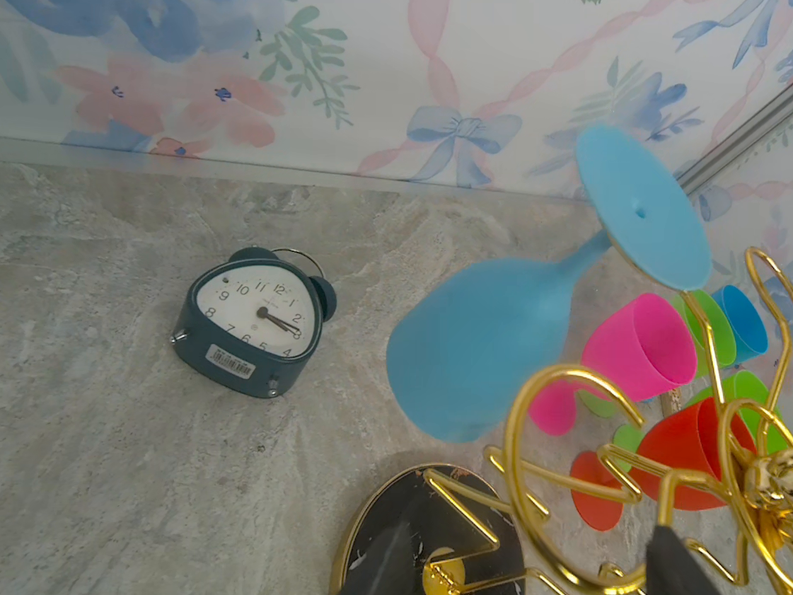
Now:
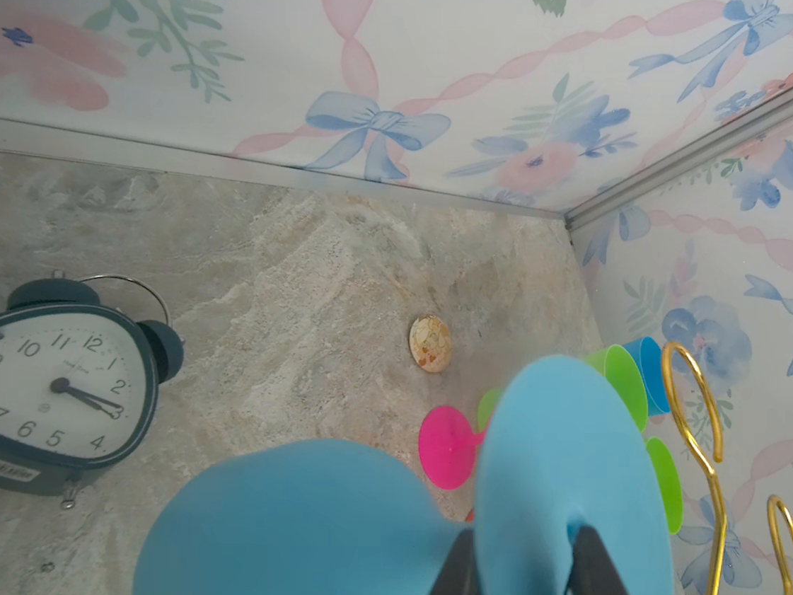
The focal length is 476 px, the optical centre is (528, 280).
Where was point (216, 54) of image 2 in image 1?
[342, 86]
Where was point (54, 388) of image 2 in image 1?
[259, 314]
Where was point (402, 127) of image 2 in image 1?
[481, 132]
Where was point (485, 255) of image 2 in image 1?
[568, 241]
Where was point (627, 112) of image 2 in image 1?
[683, 87]
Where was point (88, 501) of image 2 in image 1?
[282, 407]
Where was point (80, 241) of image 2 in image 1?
[264, 233]
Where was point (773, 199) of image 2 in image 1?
out of view
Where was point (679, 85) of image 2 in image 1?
[729, 49]
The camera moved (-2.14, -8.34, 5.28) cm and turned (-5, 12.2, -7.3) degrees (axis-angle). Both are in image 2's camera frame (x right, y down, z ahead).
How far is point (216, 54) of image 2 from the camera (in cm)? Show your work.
Same point in image 1: (342, 86)
Lens distortion: small, but non-square pixels can throw off triangulation
Depth by eye ~ 32.0 cm
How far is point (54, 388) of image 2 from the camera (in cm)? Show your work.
Same point in image 1: (259, 314)
Lens distortion: small
Without the rotation = (259, 314) rotated by (5, -12.2, 7.3) degrees = (104, 227)
Parallax in y = 227 - 388 = -161 px
Pixels from centre = 227 - 280 = -53 px
Depth = (focal length * move down - pixels from centre * move ahead) / parallax = (476 * (-8.34) - (-53) * 5.28) / (-161) = (-3969.84 - (-279.84)) / (-161) = -3690 / (-161) = 22.9 cm
